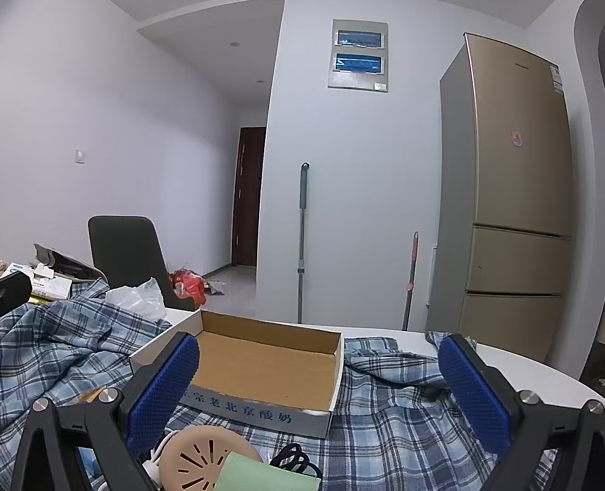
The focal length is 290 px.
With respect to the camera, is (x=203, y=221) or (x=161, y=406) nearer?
(x=161, y=406)

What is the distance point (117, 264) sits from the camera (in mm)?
955

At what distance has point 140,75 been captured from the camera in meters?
1.827

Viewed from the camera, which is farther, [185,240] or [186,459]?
[185,240]

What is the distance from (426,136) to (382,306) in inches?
37.39

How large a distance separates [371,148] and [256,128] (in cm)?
329.0

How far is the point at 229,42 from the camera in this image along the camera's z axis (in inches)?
81.69

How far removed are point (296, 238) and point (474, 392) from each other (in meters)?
1.438

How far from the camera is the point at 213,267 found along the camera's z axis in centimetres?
382.9

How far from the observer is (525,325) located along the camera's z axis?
0.879 meters

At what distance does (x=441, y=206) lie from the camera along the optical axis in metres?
1.337

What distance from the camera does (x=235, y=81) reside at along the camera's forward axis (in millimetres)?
3055

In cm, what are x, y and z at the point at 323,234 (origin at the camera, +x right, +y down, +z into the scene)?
(10.8, -5.7, 147.9)

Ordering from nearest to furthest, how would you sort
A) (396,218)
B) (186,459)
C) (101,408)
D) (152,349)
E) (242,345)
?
(101,408) < (186,459) < (152,349) < (242,345) < (396,218)

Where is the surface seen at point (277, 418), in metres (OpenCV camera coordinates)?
(-0.026, 0.168, 0.241)

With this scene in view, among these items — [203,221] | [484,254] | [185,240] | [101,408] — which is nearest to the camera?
[101,408]

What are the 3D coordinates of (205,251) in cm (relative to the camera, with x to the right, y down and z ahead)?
(-126.4, 7.1, 355.5)

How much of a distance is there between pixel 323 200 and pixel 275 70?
833 millimetres

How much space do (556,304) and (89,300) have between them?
152.8 centimetres

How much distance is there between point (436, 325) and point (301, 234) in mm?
831

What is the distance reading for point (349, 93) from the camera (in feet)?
4.534

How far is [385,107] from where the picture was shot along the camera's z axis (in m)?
1.359

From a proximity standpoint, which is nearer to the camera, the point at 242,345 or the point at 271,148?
the point at 242,345
